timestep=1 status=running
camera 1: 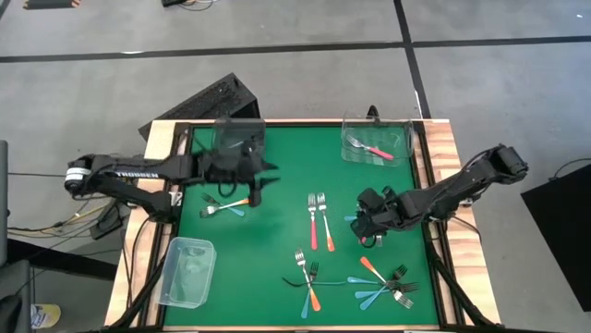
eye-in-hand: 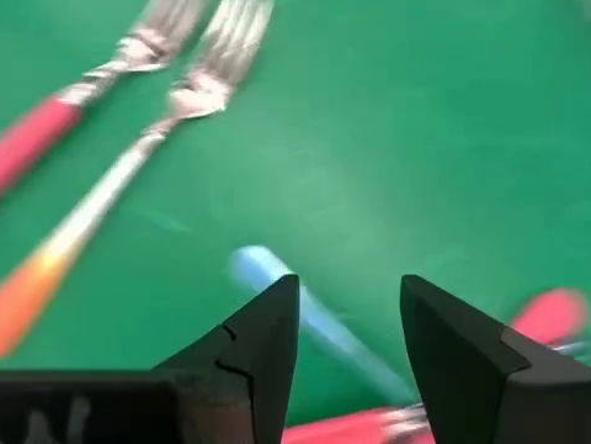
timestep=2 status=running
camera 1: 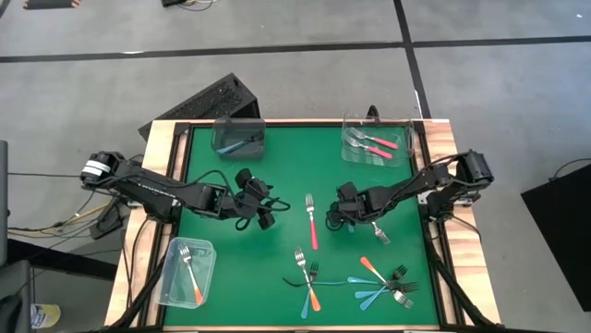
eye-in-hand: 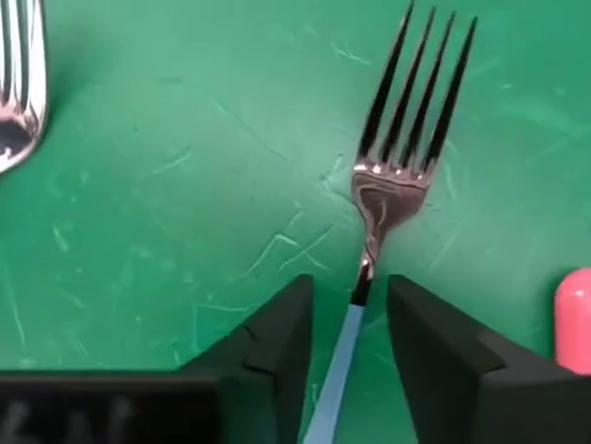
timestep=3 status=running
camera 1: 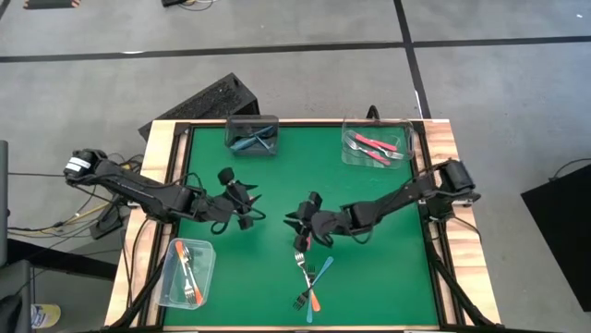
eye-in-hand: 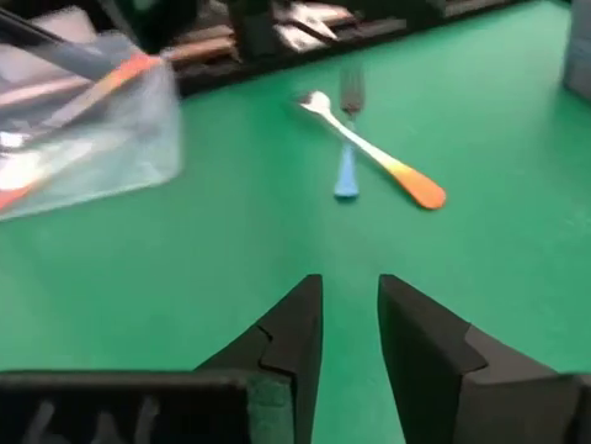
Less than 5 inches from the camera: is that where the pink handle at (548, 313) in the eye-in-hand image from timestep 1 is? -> no
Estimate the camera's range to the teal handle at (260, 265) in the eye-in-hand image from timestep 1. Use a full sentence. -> The teal handle at (260, 265) in the eye-in-hand image from timestep 1 has a depth from the camera of 7.3 inches.
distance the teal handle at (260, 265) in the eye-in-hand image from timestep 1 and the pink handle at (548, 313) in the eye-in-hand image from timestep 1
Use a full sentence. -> Measured point to point, the teal handle at (260, 265) in the eye-in-hand image from timestep 1 and the pink handle at (548, 313) in the eye-in-hand image from timestep 1 are 5.1 inches apart.
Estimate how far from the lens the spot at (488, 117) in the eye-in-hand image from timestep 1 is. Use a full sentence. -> The camera sees the spot at (488, 117) in the eye-in-hand image from timestep 1 at a depth of 7.8 inches.
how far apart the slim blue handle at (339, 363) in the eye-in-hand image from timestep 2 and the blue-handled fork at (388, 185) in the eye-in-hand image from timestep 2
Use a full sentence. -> From the slim blue handle at (339, 363) in the eye-in-hand image from timestep 2 to the blue-handled fork at (388, 185) in the eye-in-hand image from timestep 2 it is 2.0 inches.
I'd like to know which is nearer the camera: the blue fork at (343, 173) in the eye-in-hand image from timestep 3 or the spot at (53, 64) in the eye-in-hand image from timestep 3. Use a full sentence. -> Of the blue fork at (343, 173) in the eye-in-hand image from timestep 3 and the spot at (53, 64) in the eye-in-hand image from timestep 3, nearest the camera position is the blue fork at (343, 173) in the eye-in-hand image from timestep 3.
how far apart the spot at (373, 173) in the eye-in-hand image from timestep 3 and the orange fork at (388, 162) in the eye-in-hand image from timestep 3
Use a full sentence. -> The spot at (373, 173) in the eye-in-hand image from timestep 3 and the orange fork at (388, 162) in the eye-in-hand image from timestep 3 sit about 0.6 inches from each other.
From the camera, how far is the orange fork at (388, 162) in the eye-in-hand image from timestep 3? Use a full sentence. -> Looking through the camera, the orange fork at (388, 162) in the eye-in-hand image from timestep 3 is about 12.5 inches away.
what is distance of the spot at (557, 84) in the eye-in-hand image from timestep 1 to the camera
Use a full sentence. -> The spot at (557, 84) in the eye-in-hand image from timestep 1 appears at a camera distance of 7.8 inches.
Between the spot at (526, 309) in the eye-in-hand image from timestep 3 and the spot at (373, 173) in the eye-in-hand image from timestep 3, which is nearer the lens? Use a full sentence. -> Out of the spot at (373, 173) in the eye-in-hand image from timestep 3 and the spot at (526, 309) in the eye-in-hand image from timestep 3, closest to the camera is the spot at (526, 309) in the eye-in-hand image from timestep 3.
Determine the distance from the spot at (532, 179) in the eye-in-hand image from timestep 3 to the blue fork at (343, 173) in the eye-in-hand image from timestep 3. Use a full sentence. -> The actual distance between the spot at (532, 179) in the eye-in-hand image from timestep 3 and the blue fork at (343, 173) in the eye-in-hand image from timestep 3 is close to 5.6 inches.
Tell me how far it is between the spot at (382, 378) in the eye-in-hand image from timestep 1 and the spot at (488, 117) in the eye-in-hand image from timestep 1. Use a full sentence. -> Measured in 3D, the distance from the spot at (382, 378) in the eye-in-hand image from timestep 1 to the spot at (488, 117) in the eye-in-hand image from timestep 1 is 5.4 inches.
